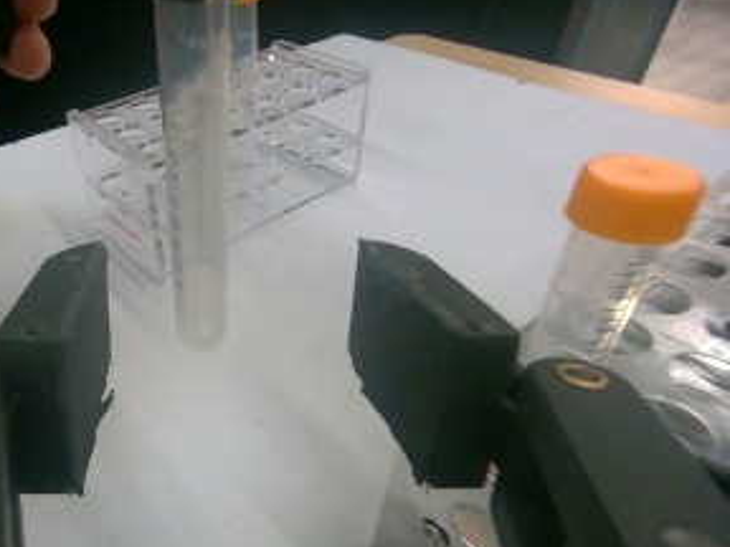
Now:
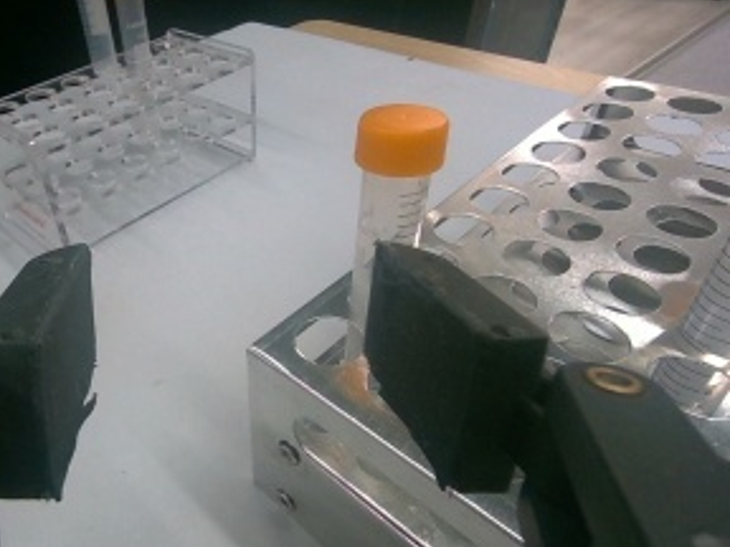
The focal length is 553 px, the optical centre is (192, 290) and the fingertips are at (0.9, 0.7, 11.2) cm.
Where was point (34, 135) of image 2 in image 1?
[139, 147]
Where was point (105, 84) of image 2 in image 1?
[211, 96]
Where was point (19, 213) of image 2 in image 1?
[109, 223]
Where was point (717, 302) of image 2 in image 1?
out of view
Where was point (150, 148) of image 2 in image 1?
[251, 165]
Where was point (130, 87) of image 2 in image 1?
[237, 100]
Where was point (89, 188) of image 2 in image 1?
[189, 204]
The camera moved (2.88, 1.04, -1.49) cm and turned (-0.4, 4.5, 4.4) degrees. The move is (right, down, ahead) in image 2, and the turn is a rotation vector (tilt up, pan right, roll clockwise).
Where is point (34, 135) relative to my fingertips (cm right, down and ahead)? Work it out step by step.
In image 1: (139, 147)
Lens distortion: small
With the camera's turn undone = (139, 147) rotated by (0.4, -4.5, -4.4) degrees = (83, 147)
Shift in x = 83 - 34 = 49 px
Pixels from centre = 83 - 192 = -109 px
Depth = (focal length * move right - pixels from centre * move ahead) / shift = (553 * 2.88 - (-109) * (-1.49)) / 49 = (1592.64 - 162.41) / 49 = 1430.23 / 49 = 29.2 cm
Right of the camera = (x - centre x) * depth / focal length = (34 - 192) * 29.2 / 553 = -8.3 cm
Down from the camera = (y - centre y) * depth / focal length = (135 - 290) * 29.2 / 553 = -8.2 cm
From the fingertips = (right, down, depth) - fingertips = (-8.3, -8.2, 29.2) - (0.9, 0.7, 11.2) = (-9.2, -8.9, 18.0) cm
If I closed now, would that point be between the fingertips? no
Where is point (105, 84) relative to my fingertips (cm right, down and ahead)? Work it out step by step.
In image 1: (211, 96)
Lens distortion: small
With the camera's turn undone = (211, 96) rotated by (0.4, -4.5, -4.4) degrees = (152, 92)
Shift in x = 152 - 105 = 47 px
Pixels from centre = 152 - 192 = -40 px
Depth = (focal length * move right - pixels from centre * move ahead) / shift = (553 * 2.88 - (-40) * (-1.49)) / 47 = (1592.64 - 59.6) / 47 = 1533.04 / 47 = 32.6 cm
Right of the camera = (x - centre x) * depth / focal length = (105 - 192) * 32.6 / 553 = -5.1 cm
Down from the camera = (y - centre y) * depth / focal length = (84 - 290) * 32.6 / 553 = -12.1 cm
From the fingertips = (right, down, depth) - fingertips = (-5.1, -12.1, 32.6) - (0.9, 0.7, 11.2) = (-6.0, -12.8, 21.4) cm
If I closed now, would that point be between the fingertips? no
